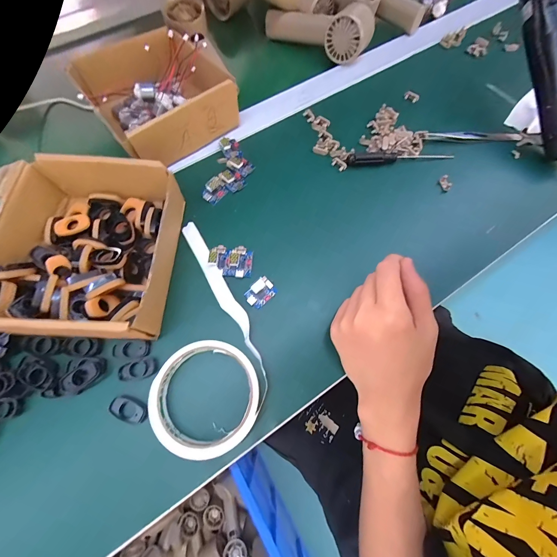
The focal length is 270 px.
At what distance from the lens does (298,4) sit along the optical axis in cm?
39.3

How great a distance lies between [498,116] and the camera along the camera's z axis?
0.377 m

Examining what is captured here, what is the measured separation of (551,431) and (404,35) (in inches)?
20.83

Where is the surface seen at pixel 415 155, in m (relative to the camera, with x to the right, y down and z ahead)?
(0.170, -0.153, 0.335)

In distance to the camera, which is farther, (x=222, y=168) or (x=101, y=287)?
(x=222, y=168)

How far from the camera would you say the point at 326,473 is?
367 millimetres

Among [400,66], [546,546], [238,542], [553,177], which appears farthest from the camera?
[238,542]

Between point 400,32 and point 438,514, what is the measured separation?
0.620m

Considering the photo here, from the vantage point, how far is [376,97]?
390mm

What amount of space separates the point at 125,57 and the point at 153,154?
0.152 meters

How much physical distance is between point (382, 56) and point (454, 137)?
0.584 ft

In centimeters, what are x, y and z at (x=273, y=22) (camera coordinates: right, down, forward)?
(-0.7, -38.2, 40.4)

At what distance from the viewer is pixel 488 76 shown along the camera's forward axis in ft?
1.286

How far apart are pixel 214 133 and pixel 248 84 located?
0.266 meters

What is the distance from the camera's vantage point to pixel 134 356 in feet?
0.827

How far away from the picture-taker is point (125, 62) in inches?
13.62

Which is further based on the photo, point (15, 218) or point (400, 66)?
point (400, 66)

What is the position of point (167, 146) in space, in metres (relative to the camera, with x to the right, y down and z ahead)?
(-0.129, -0.152, 0.313)

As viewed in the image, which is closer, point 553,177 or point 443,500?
point 443,500

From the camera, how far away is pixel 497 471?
0.754 feet

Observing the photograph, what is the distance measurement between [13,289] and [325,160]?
0.348 meters

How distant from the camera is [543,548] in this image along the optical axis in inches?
5.98

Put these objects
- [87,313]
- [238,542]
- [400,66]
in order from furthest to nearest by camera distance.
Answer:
1. [238,542]
2. [400,66]
3. [87,313]
